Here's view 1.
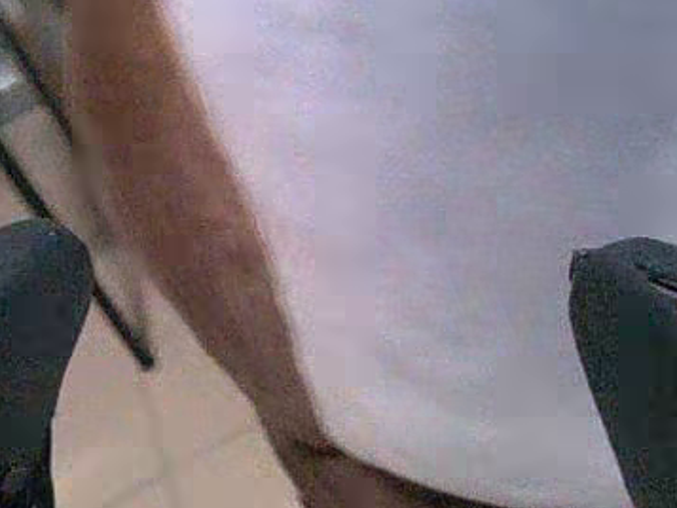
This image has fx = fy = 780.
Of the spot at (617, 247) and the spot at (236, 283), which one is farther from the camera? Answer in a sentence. The spot at (236, 283) is further.
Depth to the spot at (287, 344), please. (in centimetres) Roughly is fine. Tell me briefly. 46 cm from the camera.
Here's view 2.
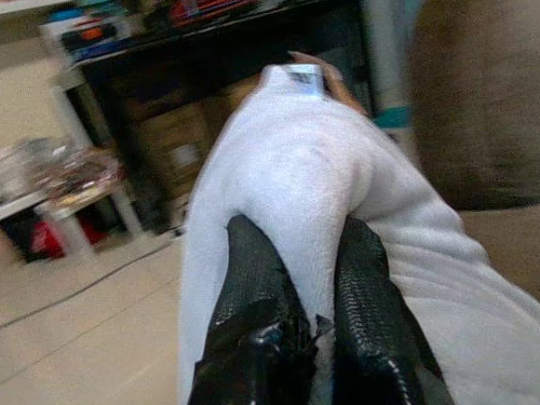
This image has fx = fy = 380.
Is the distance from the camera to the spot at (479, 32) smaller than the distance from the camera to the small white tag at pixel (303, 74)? No.
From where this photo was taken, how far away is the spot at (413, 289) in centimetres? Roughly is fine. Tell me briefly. Looks like 10 cm.
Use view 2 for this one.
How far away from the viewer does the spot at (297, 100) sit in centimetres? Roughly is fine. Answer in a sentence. That's 15 cm.
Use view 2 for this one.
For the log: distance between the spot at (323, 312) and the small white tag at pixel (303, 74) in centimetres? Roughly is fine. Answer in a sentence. My estimate is 13 cm.
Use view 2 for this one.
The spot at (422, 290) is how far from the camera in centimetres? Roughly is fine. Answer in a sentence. I'd say 10 cm.
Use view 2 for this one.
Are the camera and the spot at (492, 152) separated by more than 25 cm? Yes.
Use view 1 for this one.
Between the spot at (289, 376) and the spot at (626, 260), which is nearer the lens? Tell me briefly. The spot at (626, 260).
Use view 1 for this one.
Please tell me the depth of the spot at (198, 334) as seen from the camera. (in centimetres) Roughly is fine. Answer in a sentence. That's 46 cm.
